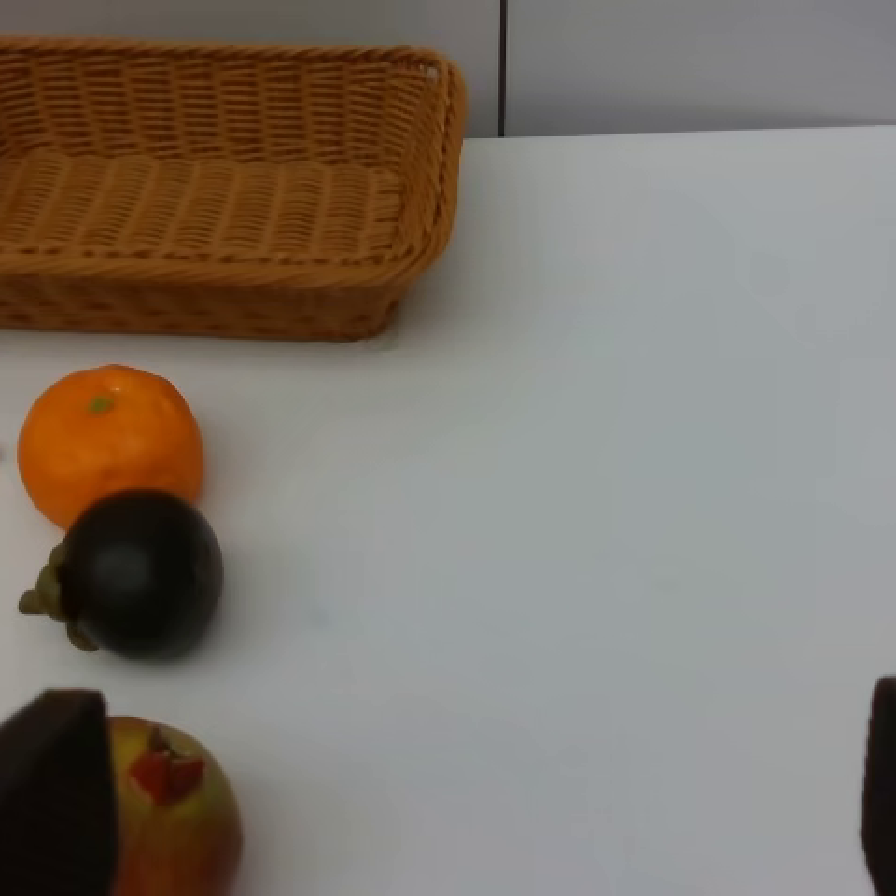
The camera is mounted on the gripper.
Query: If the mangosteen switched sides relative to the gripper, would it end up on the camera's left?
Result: no
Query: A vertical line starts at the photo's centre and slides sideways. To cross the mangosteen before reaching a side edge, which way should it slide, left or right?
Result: left
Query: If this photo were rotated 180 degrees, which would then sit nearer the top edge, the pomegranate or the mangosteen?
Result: the pomegranate
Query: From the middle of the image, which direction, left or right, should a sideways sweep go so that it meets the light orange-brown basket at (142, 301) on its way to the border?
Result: left
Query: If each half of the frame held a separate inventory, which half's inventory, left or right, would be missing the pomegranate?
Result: right
